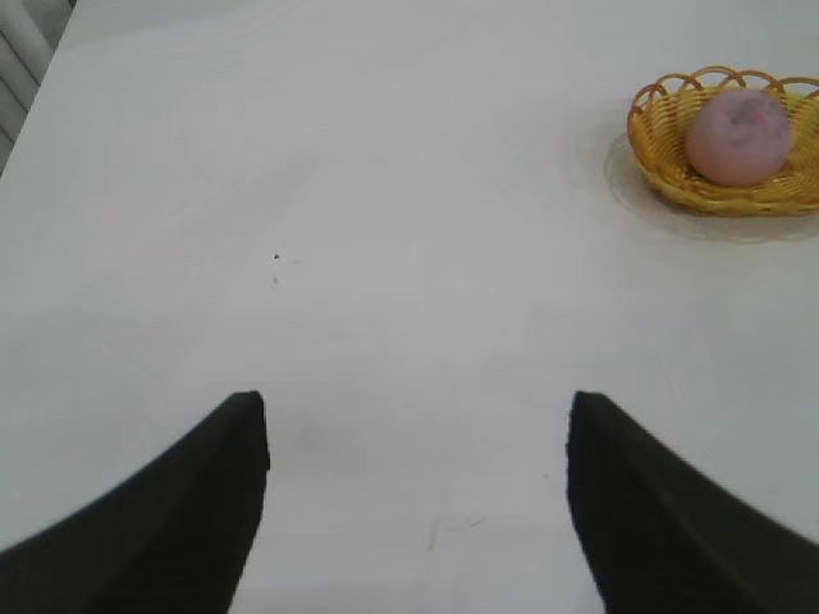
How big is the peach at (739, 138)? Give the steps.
True size ≈ 5.7 cm
Opposite edges: (739, 88), (739, 186)
Size in pixels = 186 - 88 = 98 px
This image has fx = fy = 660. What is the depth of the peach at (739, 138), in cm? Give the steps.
Distance from the camera = focal length · true size / size in pixels = 660 · 5.7 / 98 = 38.4 cm
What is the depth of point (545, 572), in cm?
28.1
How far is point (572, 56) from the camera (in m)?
0.496
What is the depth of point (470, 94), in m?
0.472
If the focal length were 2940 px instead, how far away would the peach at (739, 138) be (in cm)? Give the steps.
Distance from the camera = focal length · true size / size in pixels = 2940 · 5.7 / 98 = 171.0 cm
